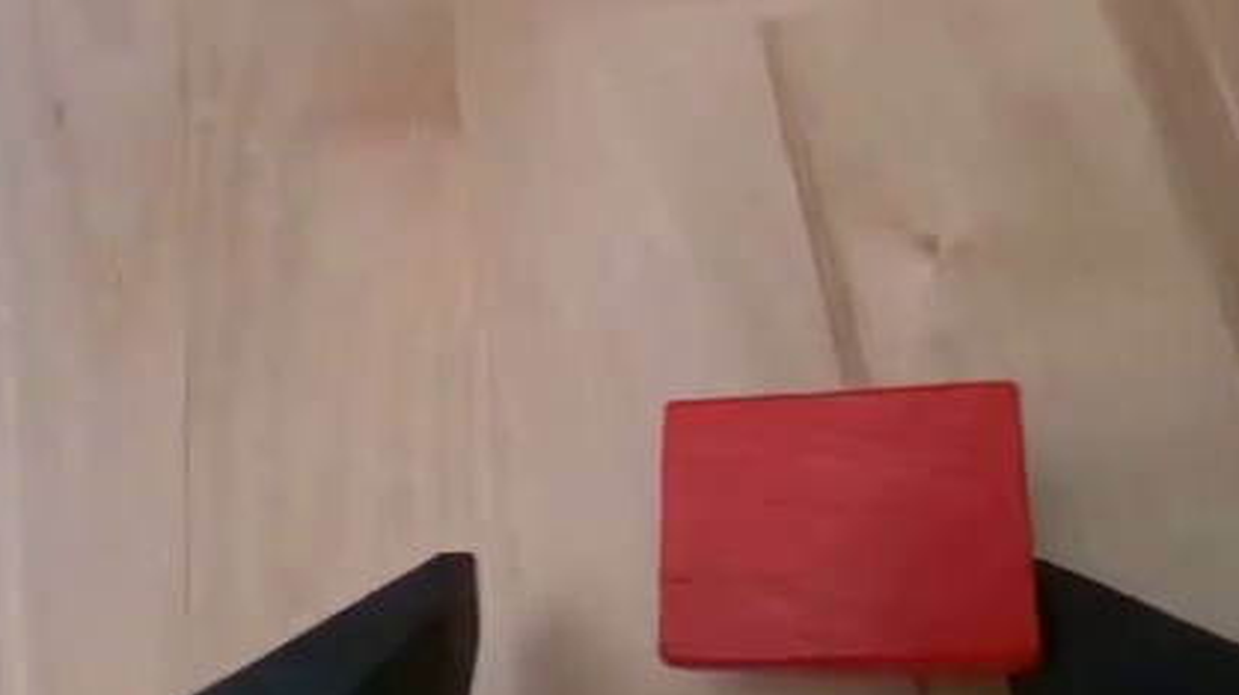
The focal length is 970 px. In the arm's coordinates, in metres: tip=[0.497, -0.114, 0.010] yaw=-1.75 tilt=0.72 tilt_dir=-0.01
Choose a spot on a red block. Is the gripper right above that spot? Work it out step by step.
Red block: at (842, 530)
Spot straight below the gripper: (742, 613)
Error right in the image ≈ 0.010 m
Error up in the image ≈ 0.004 m
Image right, in the arm's axes = (cos(yaw), sin(yaw)) = (cos(-1.75), sin(-1.75)) = (-0.178, -0.984)
Image up, in the arm's axes = (-sin(yaw), cos(yaw)) = (0.984, -0.178)
Move = error right × image right + error up × image up = 0.010 × (-0.178, -0.984) + 0.004 × (0.984, -0.178) = (0.002, -0.011) m
Goal = tip + move = (0.497, -0.114) + (0.002, -0.011) = (0.499, -0.125) m
Length of the move = √(0.002² + (-0.011)²) = 0.011 m
Lined up (within 0.02 m)? 0.011 < 0.02, so yes
